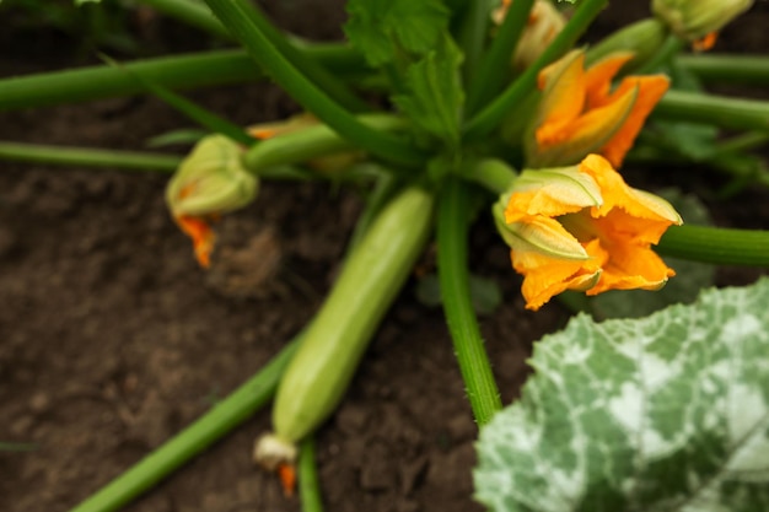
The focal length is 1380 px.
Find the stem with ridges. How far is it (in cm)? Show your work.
Position in the image: (462, 301)
Edges: (445, 186), (482, 424)
Apparent span = sqrt((482 - 445)^2 + (424 - 186)^2) = 241 px
Actual span ≈ 11.6 cm
Depth = focal length * actual span / apparent span = 1380 * 11.6 / 241 = 66.4 cm
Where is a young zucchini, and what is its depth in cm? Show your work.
Position in the image: (345, 324)
Edges: (267, 467), (421, 189)
Apparent span = sqrt((421 - 267)^2 + (467 - 189)^2) = 318 px
Actual span ≈ 17.3 cm
Depth = focal length * actual span / apparent span = 1380 * 17.3 / 318 = 75.1 cm
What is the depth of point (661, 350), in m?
0.536
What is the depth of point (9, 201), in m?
0.870
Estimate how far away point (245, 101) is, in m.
0.914
